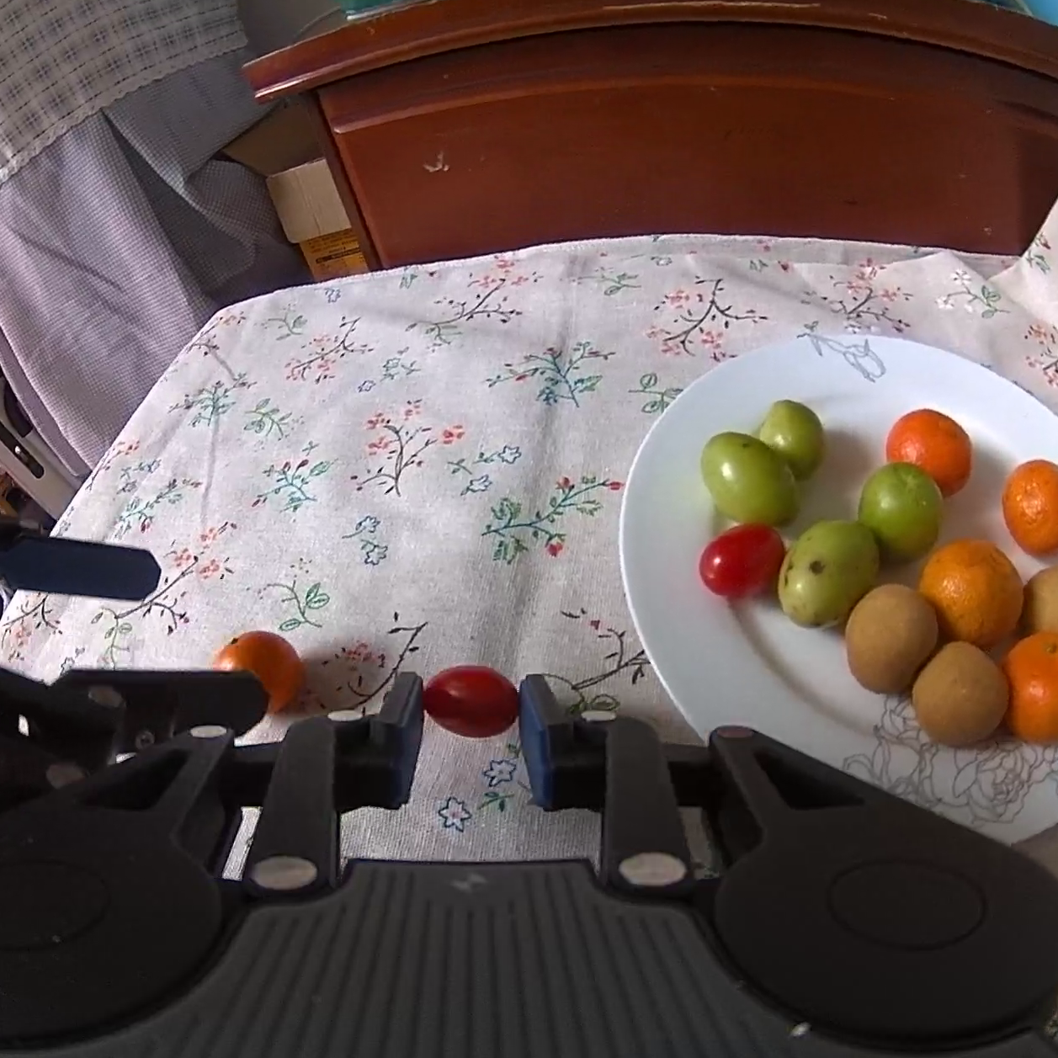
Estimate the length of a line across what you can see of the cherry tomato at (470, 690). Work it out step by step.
Real size ≈ 1.6 cm
Opposite edges: (470, 665), (470, 736)
Apparent size = 736 - 665 = 71 px
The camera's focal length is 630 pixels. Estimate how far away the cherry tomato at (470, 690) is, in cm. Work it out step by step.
Distance = focal length × real size / apparent size = 630 × 1.6 / 71 = 14.2 cm
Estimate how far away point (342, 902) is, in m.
0.052
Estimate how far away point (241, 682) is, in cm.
14.4
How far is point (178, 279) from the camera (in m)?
0.485
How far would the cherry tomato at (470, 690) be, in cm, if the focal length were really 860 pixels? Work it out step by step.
Distance = focal length × real size / apparent size = 860 × 1.6 / 71 = 19.4 cm
